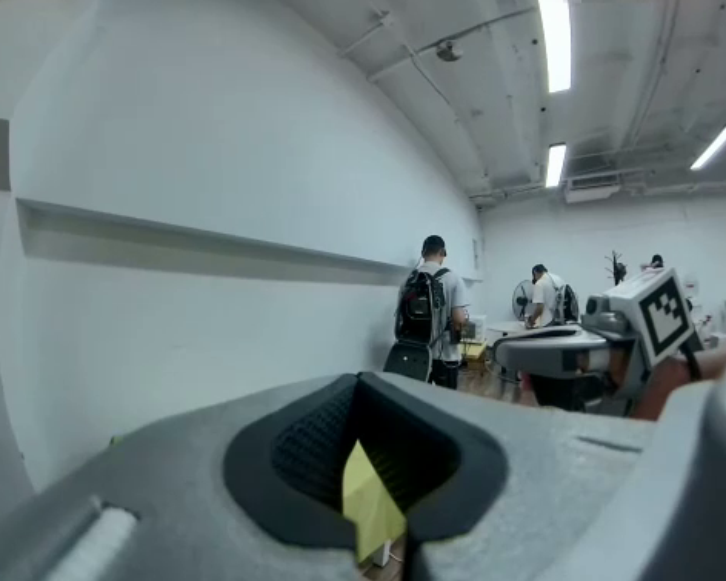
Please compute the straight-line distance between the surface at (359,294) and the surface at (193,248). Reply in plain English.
approx 3.5 feet

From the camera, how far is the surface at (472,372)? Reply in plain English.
The camera is 11.0 feet from the surface at (472,372).

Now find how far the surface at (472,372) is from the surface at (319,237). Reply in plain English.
It's about 10.9 feet.

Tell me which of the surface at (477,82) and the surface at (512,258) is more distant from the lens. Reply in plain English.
I think the surface at (512,258).

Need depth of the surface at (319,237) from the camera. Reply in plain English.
The depth is 3.7 feet.

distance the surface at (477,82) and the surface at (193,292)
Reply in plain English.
About 9.7 feet, straight-line.

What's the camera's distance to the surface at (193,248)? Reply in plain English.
Somewhere near 2.6 feet.

